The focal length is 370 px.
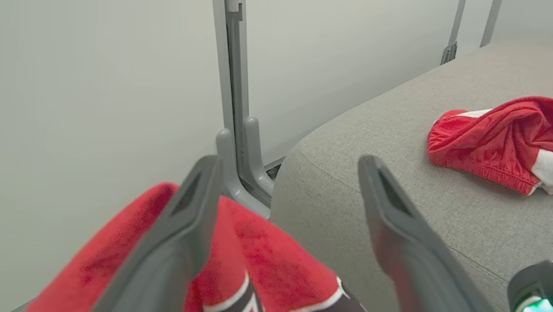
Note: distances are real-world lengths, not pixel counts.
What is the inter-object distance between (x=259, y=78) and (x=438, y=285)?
799mm

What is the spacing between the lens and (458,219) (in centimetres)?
42.4

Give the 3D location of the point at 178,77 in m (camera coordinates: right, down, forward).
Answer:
(-0.183, -0.148, 0.692)

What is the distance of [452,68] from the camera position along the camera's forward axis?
0.815m

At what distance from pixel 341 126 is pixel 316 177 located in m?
0.121

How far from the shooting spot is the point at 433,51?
1.381m

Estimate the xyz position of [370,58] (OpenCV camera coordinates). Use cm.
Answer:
(29.5, -30.5, 110.6)

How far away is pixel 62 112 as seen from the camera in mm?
579

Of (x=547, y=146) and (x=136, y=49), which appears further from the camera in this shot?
(x=136, y=49)

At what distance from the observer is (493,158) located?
42.6 cm

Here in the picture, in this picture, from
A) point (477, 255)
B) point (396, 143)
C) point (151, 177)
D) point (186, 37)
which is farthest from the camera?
point (151, 177)

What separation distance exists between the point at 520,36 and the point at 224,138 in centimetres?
112.1

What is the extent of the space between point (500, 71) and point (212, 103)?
0.629 m

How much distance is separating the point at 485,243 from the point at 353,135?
25.5cm

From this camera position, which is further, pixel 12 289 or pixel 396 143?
pixel 12 289

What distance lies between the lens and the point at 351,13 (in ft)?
3.114

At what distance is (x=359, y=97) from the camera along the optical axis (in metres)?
1.166

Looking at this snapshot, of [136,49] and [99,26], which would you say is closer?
[99,26]

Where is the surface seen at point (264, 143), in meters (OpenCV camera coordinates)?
(-0.028, -0.034, 0.950)

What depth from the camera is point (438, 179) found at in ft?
1.544

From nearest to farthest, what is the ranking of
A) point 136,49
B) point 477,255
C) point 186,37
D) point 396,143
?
1. point 477,255
2. point 396,143
3. point 136,49
4. point 186,37

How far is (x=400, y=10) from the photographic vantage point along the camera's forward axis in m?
1.096

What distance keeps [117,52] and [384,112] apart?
0.460m
